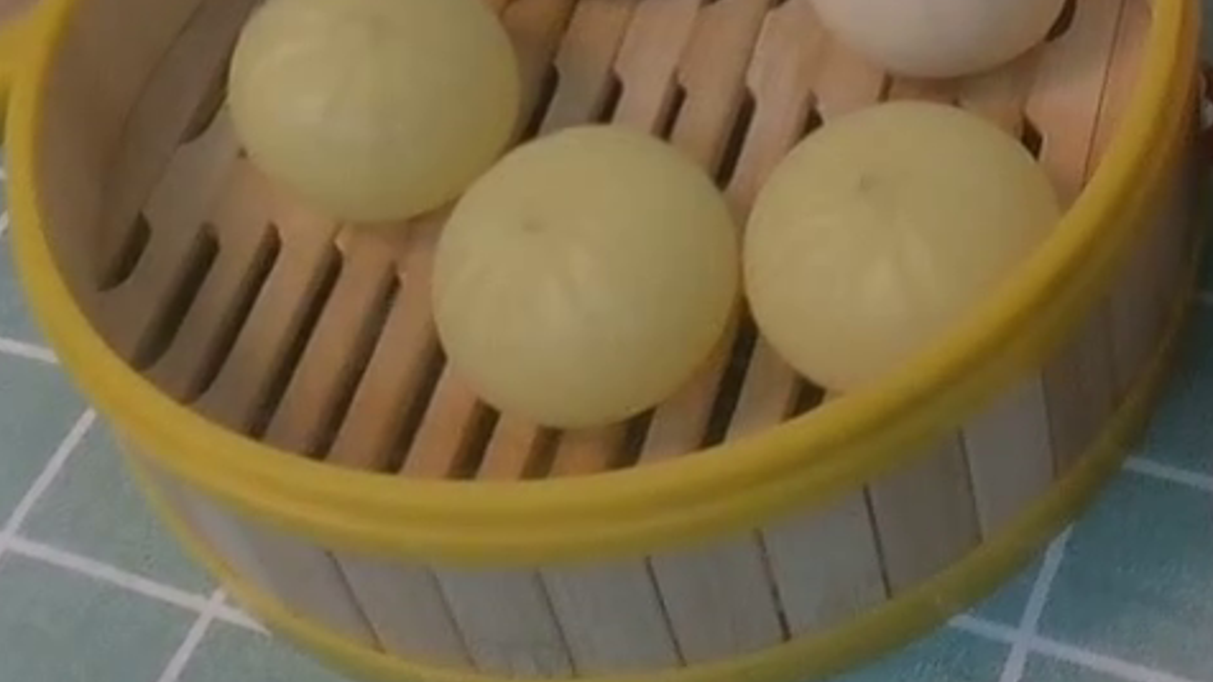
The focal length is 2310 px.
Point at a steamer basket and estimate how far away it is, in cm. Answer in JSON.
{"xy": [652, 568], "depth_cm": 36.9}
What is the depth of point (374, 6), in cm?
44.2
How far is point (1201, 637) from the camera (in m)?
0.396
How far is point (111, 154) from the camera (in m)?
0.458
